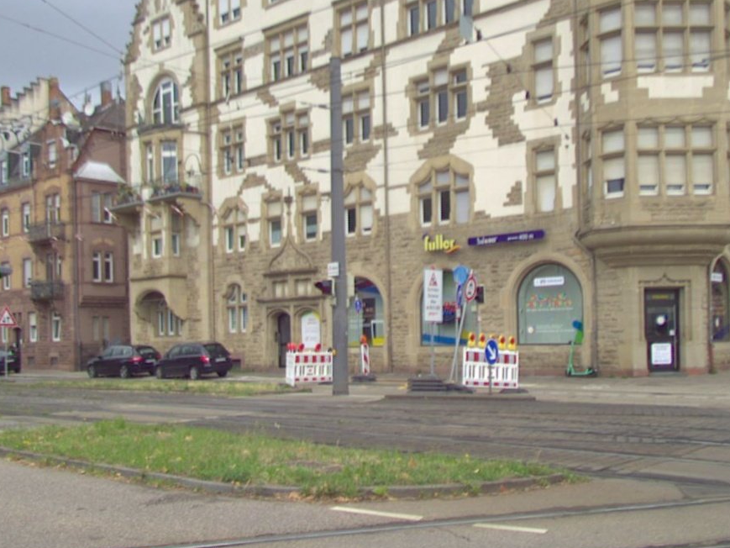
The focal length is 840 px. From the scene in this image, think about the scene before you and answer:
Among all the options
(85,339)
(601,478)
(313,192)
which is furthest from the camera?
(85,339)

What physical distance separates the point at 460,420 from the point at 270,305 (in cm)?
2346

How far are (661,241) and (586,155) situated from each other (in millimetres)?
3694

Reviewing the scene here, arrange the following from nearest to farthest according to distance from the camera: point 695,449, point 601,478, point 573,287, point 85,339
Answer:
1. point 601,478
2. point 695,449
3. point 573,287
4. point 85,339

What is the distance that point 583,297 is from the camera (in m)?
27.8

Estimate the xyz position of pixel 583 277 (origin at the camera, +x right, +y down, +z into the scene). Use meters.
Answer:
(7.07, 0.16, 27.65)

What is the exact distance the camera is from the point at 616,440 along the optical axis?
38.5 ft

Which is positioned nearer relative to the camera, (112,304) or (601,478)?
(601,478)

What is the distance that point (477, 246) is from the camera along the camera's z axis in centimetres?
3039

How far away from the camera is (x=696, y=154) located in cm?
2625

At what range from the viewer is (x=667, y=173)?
85.8 ft

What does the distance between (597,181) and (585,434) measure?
1551cm

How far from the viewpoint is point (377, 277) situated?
33290 millimetres

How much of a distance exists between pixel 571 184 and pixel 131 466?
21674 mm

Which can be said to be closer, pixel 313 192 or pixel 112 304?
pixel 313 192

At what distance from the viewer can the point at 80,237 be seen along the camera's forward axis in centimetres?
4096

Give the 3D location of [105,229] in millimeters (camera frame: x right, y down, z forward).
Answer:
(-15518, -2541, 49707)

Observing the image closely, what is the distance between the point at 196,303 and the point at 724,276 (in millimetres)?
23237

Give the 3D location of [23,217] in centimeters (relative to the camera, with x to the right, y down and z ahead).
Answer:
(-2181, -351, 5302)

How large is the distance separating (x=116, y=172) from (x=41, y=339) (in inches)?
432

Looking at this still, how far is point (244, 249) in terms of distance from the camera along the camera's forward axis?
38564 millimetres

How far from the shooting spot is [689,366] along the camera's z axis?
87.2 ft

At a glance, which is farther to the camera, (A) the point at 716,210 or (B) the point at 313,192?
(B) the point at 313,192
